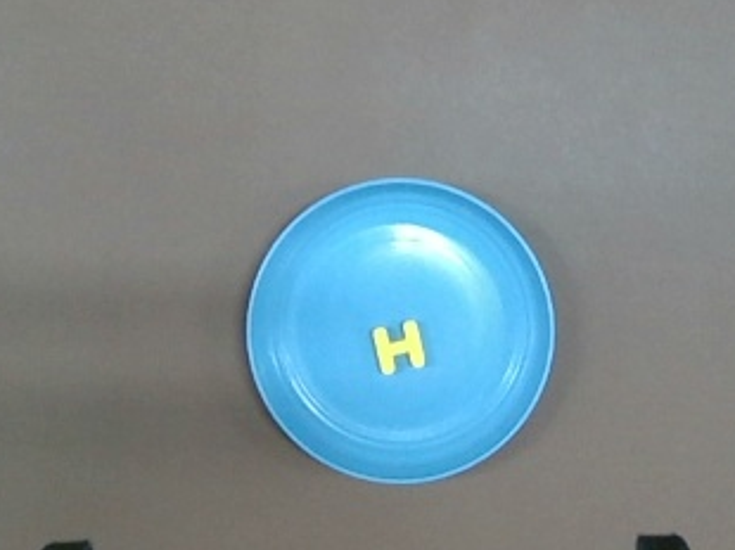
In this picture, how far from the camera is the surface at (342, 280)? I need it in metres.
About 0.608 m from the camera.
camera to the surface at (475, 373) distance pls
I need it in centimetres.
Approximately 60.8 cm.
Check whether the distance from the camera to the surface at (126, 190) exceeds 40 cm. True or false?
True.
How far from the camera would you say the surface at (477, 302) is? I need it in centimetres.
It's roughly 60.4 cm from the lens.
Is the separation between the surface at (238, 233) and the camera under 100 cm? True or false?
True.
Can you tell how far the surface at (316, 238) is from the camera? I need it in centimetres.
The surface at (316, 238) sits about 60.2 cm away.
